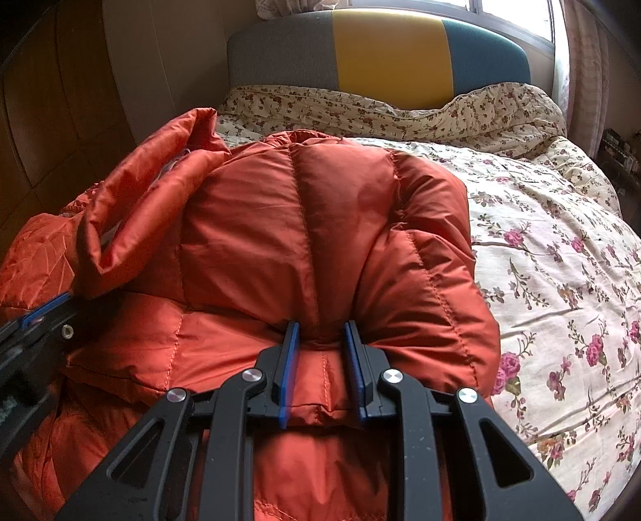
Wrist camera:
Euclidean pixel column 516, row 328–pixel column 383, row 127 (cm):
70.7
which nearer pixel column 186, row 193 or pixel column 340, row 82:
pixel column 186, row 193
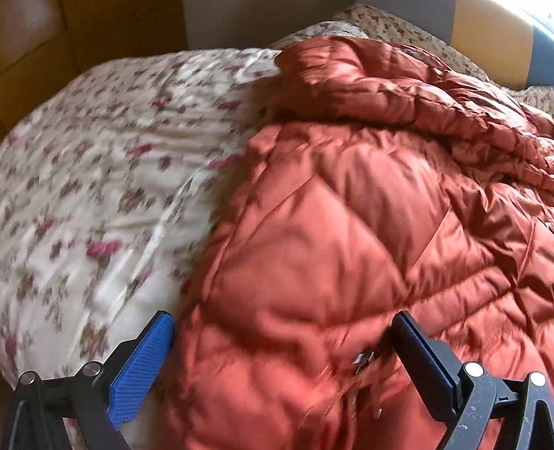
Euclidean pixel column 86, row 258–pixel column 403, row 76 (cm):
35.5
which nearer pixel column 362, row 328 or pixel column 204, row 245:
pixel column 362, row 328
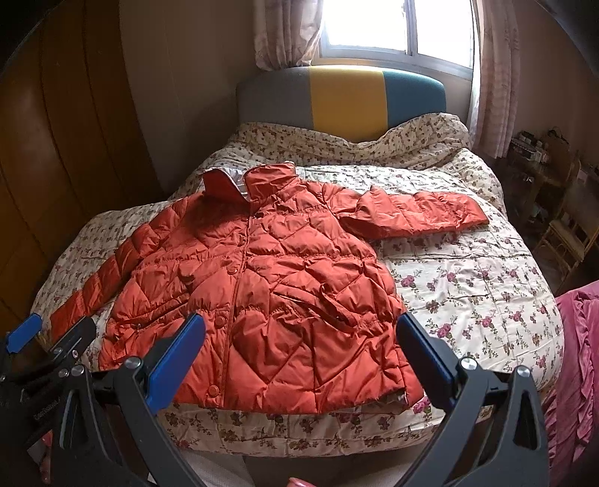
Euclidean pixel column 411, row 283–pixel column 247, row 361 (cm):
31.5
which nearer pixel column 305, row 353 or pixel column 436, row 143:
pixel column 305, row 353
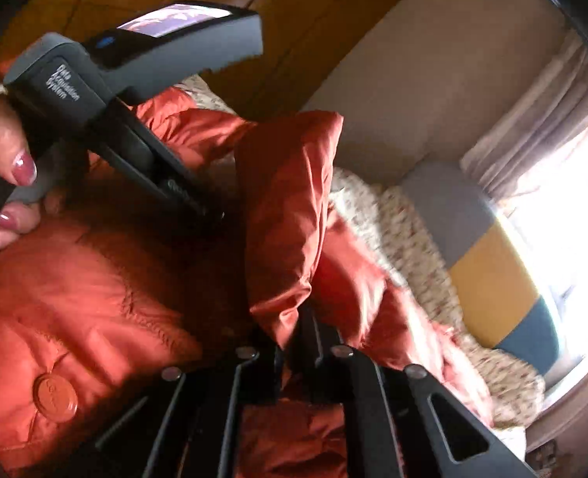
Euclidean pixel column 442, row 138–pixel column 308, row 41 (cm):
91.6
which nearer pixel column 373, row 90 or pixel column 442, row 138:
pixel column 442, row 138
